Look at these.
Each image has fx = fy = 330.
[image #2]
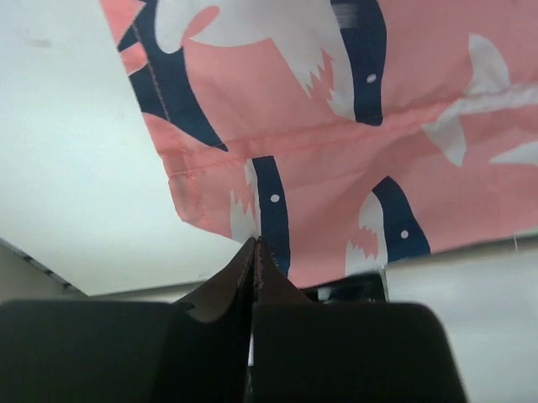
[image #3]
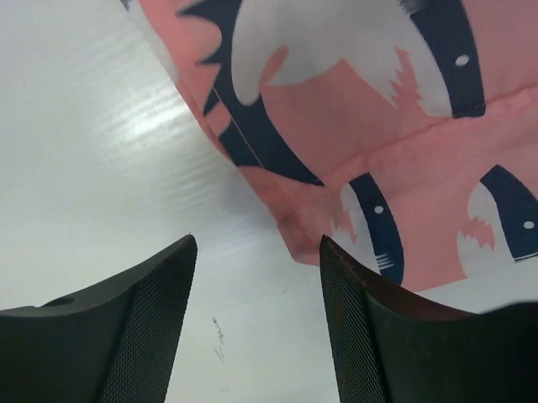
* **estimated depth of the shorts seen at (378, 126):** 14.2 centimeters.
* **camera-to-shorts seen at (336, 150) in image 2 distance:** 19.9 centimeters.
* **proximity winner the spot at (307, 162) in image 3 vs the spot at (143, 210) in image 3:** The spot at (307, 162) in image 3.
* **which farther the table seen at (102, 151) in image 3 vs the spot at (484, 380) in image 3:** The table seen at (102, 151) in image 3.
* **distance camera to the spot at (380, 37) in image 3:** 12.8 centimeters.
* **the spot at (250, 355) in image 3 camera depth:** 23.1 centimeters.
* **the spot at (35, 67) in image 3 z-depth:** 14.6 centimeters.
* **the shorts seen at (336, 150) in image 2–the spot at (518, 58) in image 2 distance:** 10.1 centimeters.
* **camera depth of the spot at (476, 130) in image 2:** 18.9 centimeters.
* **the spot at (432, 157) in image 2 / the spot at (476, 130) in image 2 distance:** 2.7 centimeters.
